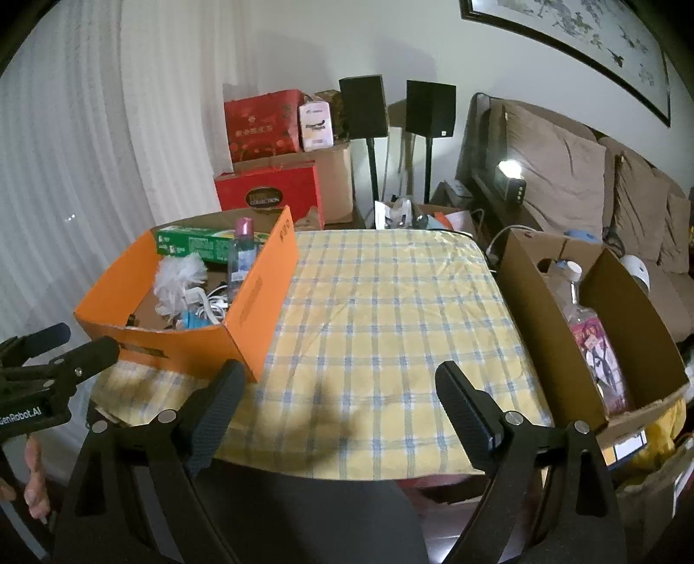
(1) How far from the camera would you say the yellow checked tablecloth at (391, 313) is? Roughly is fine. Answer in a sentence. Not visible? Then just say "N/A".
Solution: The yellow checked tablecloth at (391, 313) has a depth from the camera of 33 centimetres.
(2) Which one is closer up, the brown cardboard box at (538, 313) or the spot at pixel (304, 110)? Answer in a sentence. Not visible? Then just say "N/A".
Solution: In the depth comparison of the brown cardboard box at (538, 313) and the spot at pixel (304, 110), the closer one is the brown cardboard box at (538, 313).
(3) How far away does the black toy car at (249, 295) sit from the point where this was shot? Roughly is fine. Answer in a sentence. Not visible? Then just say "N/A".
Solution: N/A
